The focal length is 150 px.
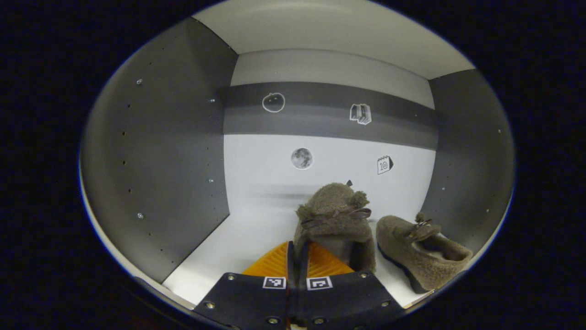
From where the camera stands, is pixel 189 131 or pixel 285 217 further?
pixel 285 217

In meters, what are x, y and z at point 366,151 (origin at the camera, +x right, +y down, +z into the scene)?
(0.147, -0.037, 0.268)

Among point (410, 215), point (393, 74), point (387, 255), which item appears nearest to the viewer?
point (387, 255)

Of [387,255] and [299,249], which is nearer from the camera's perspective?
[299,249]

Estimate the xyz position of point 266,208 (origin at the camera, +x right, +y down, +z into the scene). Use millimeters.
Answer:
(-61, 108, 319)

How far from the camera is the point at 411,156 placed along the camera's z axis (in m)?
0.26

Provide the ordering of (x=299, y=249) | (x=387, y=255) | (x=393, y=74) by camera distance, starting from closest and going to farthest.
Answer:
(x=299, y=249), (x=387, y=255), (x=393, y=74)

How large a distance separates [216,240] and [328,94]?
383mm

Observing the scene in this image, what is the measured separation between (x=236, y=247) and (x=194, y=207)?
0.11 metres

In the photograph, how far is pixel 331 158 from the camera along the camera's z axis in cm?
27.7

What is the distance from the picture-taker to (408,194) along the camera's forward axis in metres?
0.29

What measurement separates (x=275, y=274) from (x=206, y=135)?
0.808 ft

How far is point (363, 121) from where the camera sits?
0.824 feet

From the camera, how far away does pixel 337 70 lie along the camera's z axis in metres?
0.22

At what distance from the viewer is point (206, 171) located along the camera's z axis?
0.752ft

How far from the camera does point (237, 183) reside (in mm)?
301

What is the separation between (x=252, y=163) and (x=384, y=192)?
30.8cm

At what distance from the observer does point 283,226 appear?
0.31 meters

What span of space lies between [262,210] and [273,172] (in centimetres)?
11.1

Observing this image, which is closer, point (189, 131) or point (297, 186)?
point (189, 131)

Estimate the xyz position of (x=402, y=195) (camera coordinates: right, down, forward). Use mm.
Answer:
(281, 82, 293)

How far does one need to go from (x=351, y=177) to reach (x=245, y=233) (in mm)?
261

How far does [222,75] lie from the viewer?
0.21m
